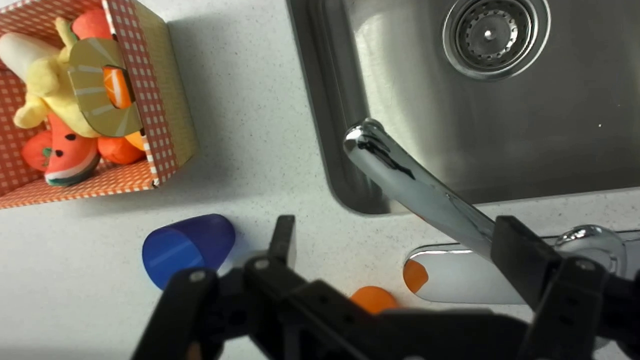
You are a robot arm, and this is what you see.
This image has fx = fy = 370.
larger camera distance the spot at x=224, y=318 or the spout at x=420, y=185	The spout at x=420, y=185
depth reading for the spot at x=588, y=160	31 cm
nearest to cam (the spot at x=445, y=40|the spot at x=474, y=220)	The spot at x=474, y=220
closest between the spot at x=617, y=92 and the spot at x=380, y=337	The spot at x=380, y=337
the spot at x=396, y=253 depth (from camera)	38 cm
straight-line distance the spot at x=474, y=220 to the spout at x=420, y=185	5 cm
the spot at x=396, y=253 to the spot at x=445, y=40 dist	21 cm
